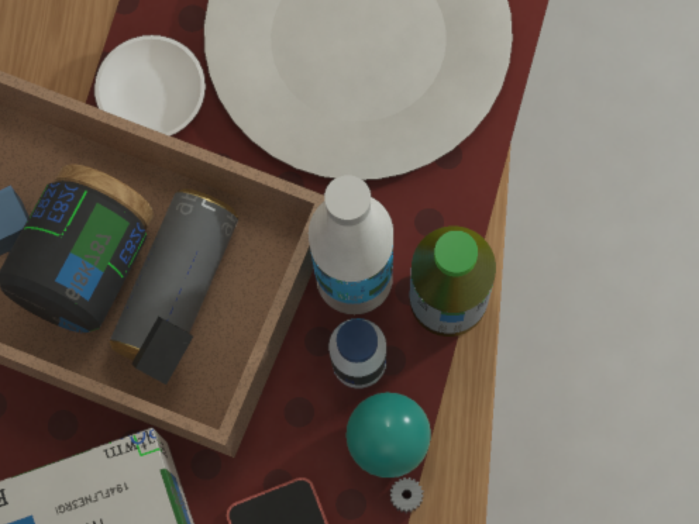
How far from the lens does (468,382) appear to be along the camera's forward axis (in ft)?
4.275

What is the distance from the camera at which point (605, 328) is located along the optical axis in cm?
206.6

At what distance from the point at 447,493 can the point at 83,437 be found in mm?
282

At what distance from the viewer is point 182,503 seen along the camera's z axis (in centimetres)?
124.3

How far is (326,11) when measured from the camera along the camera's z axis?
1.371 m

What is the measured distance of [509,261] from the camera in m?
2.088

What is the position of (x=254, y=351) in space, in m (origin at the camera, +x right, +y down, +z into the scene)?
(-0.070, 0.065, 1.234)

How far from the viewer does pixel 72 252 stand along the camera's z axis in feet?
4.059

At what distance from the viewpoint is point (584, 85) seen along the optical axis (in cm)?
214.0

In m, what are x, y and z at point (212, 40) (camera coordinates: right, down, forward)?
(-0.110, -0.178, 1.354)

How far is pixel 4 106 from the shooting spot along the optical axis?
1357mm

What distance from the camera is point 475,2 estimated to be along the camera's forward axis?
4.466 ft

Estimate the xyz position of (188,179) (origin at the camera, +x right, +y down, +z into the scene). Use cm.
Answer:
(-12.8, -6.5, 134.1)

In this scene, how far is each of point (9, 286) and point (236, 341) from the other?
0.588 feet
